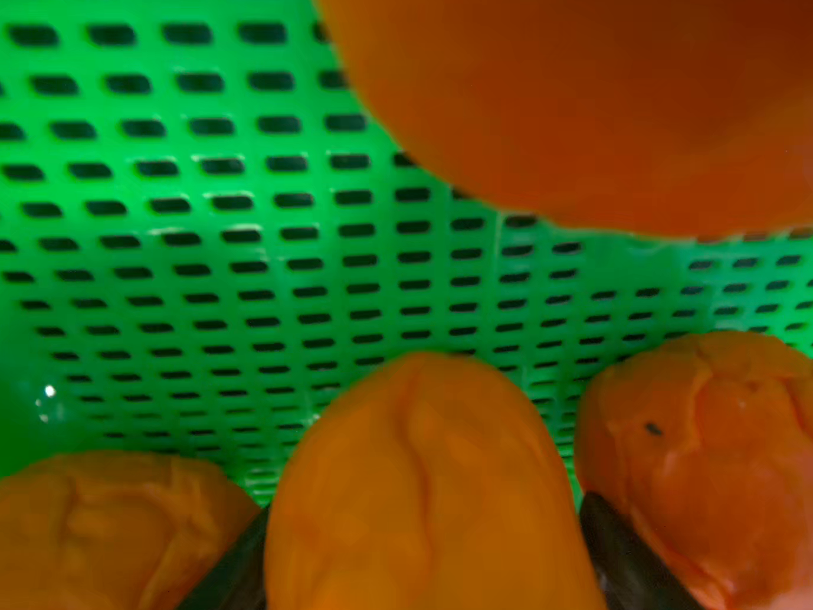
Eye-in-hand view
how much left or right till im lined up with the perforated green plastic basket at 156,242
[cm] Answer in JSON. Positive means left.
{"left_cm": 5.8}

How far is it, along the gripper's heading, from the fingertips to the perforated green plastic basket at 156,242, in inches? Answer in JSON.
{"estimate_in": 0.7}

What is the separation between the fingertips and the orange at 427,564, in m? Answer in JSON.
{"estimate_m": 0.035}

